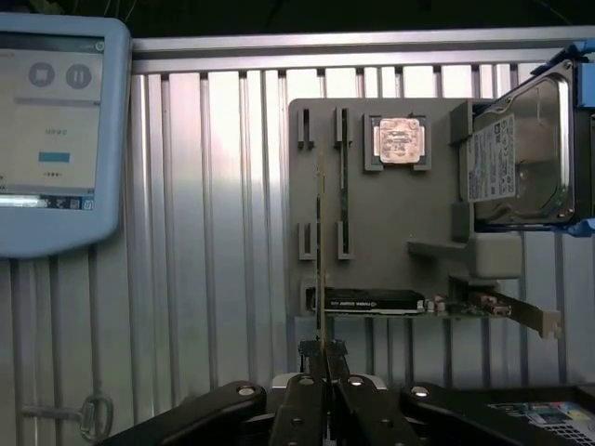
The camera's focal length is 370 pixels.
Compute the depth of the silver hard drive in camera coordinates. Answer: ~26.1 centimetres.
How far should the jaws open to grab the processor chip near (402, 139)? Answer: ~4.1 centimetres.
the depth at the processor chip near (402, 139)? Answer: ~34.8 centimetres.
